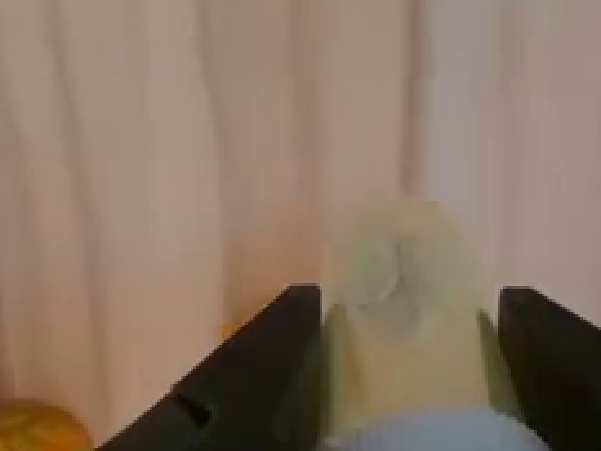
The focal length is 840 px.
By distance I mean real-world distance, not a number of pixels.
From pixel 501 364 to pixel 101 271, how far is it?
175 millimetres

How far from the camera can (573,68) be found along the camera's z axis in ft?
0.777

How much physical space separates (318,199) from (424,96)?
0.044 m

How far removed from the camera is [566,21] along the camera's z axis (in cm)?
23.2

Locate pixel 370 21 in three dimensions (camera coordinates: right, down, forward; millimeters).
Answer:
(20, -58, 234)

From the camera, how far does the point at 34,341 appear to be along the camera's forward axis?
0.844 feet

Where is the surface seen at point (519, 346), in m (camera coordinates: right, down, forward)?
(0.025, 0.014, 0.095)

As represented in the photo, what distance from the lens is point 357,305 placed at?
102 mm

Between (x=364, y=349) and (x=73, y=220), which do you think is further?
(x=73, y=220)

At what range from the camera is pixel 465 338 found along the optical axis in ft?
0.308

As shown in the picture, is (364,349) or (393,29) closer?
(364,349)

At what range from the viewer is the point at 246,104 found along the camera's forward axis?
23.8cm

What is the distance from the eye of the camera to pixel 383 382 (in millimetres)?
87

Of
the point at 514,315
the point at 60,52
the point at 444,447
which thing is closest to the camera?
the point at 444,447

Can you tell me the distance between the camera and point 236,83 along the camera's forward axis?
0.774 ft

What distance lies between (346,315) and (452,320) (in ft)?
0.042

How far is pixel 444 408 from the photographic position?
8.0 centimetres

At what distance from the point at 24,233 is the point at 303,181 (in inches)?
3.21

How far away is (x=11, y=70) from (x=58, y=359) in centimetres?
8.9

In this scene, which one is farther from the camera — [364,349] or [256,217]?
[256,217]

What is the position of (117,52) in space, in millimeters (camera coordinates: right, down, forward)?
(-50, -48, 229)

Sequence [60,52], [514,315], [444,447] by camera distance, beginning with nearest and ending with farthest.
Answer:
[444,447] < [514,315] < [60,52]

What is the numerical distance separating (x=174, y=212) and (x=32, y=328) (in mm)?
56
